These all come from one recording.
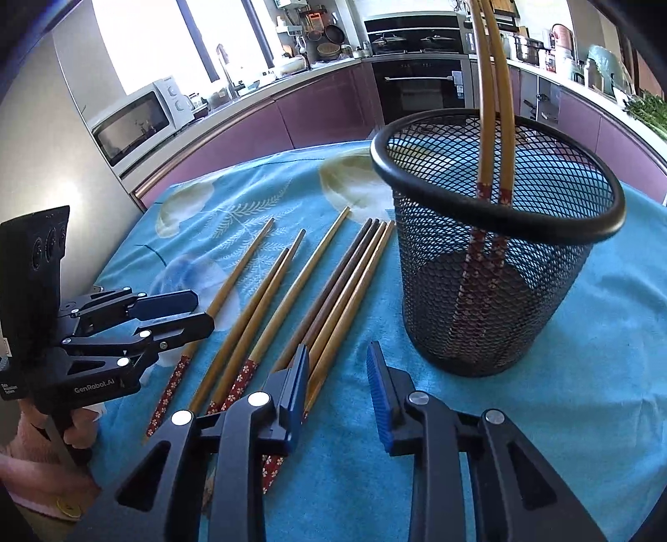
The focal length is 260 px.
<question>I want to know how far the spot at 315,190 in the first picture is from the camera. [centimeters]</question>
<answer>24.7</answer>
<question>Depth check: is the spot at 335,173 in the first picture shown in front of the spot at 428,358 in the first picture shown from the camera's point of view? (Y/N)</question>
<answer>N.</answer>
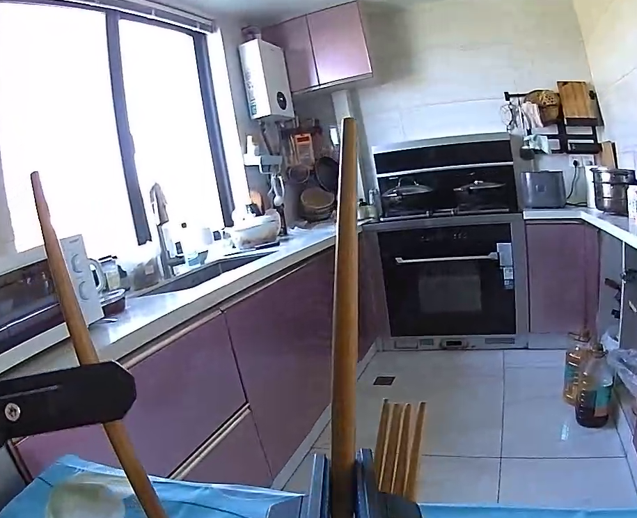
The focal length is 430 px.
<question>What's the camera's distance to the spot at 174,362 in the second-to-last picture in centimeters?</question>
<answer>16.3</answer>
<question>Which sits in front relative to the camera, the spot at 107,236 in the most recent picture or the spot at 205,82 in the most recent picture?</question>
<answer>spot at 107,236 in the most recent picture</answer>
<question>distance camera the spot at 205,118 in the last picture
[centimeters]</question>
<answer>245.6</answer>
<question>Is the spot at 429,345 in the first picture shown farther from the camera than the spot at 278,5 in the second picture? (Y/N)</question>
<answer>N.</answer>
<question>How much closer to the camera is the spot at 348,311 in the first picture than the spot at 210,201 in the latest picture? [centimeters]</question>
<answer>231.7</answer>
